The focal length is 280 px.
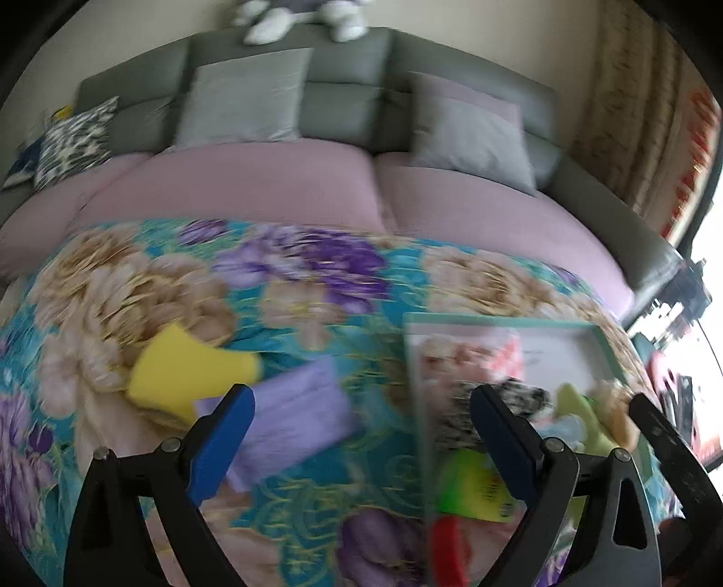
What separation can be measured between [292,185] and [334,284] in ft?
0.895

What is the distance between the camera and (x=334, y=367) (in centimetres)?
23.0

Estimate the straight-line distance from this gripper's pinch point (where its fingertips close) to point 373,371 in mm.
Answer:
104

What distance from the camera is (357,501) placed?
160 mm

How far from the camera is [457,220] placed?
47.4 centimetres

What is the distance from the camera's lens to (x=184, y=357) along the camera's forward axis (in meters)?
0.174

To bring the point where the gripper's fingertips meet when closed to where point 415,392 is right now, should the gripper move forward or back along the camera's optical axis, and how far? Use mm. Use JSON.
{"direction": "forward", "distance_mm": 64}

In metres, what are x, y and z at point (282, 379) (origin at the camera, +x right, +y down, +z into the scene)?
(-0.052, 0.046, 0.176)

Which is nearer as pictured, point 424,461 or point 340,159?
point 424,461

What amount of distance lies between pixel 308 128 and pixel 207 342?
0.777 m

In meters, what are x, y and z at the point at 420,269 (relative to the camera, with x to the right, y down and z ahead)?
(0.074, -0.051, 0.336)

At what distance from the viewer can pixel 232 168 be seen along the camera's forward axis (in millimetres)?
481

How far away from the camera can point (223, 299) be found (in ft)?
0.846

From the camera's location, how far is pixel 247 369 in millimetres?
182

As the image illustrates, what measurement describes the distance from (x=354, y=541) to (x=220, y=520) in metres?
0.093

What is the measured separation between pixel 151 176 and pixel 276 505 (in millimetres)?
686

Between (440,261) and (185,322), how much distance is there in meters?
0.313

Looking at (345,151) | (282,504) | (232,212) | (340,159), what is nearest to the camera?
(282,504)

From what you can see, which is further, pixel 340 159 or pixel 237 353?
pixel 340 159

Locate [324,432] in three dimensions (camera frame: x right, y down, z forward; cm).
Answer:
(-2.4, 8.2, 17.4)

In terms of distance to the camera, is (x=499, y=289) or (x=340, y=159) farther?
(x=340, y=159)

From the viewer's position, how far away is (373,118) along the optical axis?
75.7 centimetres

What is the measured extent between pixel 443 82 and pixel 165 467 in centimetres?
99.5

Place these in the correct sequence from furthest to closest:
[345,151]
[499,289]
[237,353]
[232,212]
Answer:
[345,151]
[232,212]
[499,289]
[237,353]

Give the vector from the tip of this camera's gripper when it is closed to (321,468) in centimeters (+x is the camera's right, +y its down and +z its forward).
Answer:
(-2.7, 7.7, 4.2)

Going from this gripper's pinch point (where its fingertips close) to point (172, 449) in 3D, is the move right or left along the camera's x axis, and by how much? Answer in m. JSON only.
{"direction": "left", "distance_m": 0.057}

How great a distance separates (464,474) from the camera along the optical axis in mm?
146
